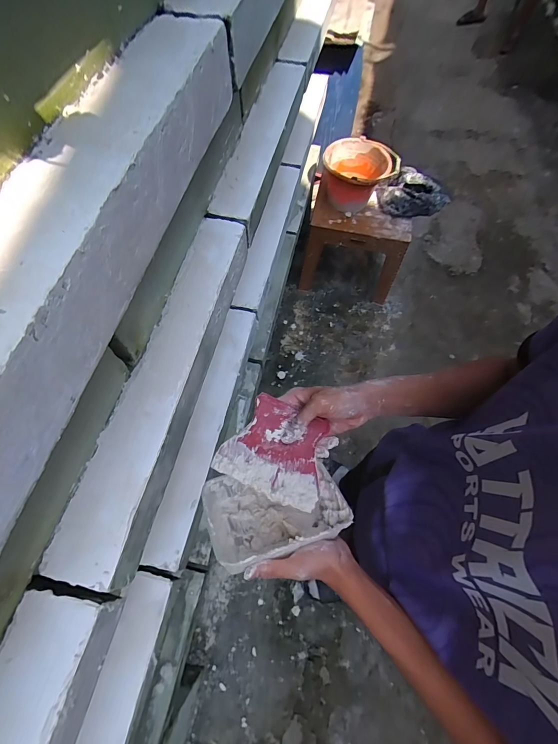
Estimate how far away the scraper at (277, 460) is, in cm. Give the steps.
Edges: (216, 452), (318, 499)
Real size: about 13.2 cm
Size in pixels = sqrt((318 - 216)^2 + (499 - 452)^2) = 112 px
Focal length: about 340 px
Distance from the camera = focal length * real size / size in pixels = 340 * 13.2 / 112 = 40.1 cm
